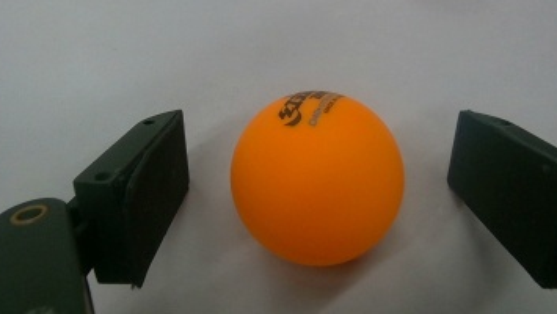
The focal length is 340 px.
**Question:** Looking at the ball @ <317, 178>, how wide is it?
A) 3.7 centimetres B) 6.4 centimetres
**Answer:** A

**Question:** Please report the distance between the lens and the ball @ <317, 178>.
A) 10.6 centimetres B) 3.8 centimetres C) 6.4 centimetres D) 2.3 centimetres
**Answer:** C

